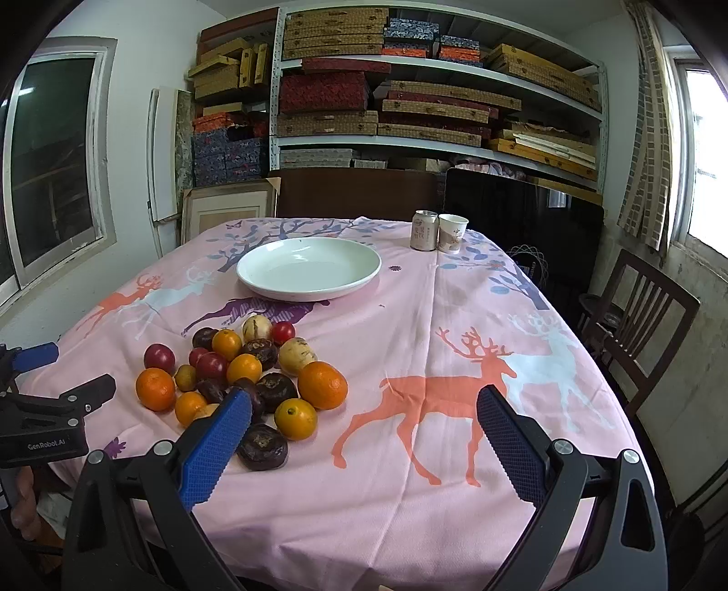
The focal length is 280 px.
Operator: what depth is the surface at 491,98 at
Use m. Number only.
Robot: 1.066
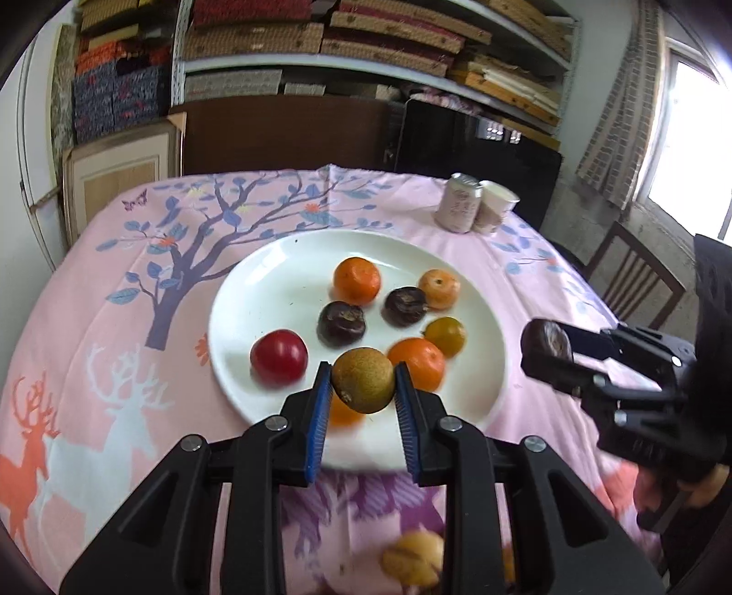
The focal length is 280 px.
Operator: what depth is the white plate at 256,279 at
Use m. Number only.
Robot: 0.249
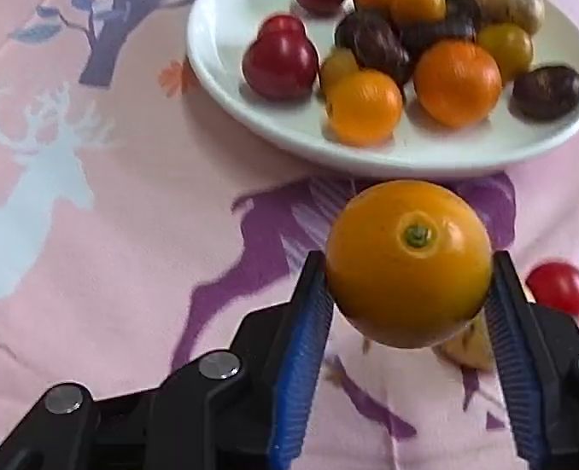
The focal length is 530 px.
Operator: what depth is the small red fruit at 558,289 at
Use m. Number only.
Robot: 0.192
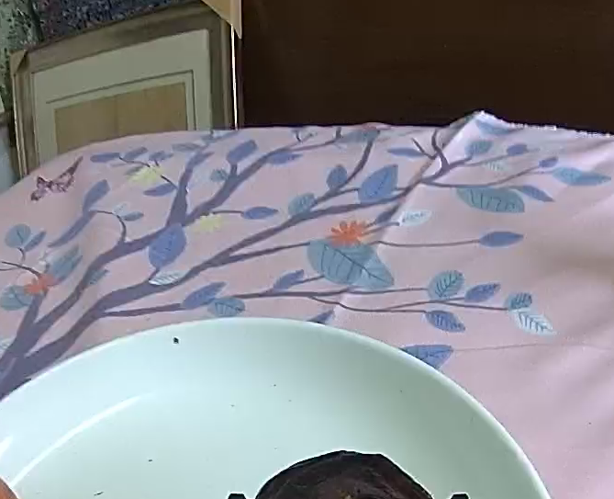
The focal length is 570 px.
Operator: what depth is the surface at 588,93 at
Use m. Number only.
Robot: 0.890
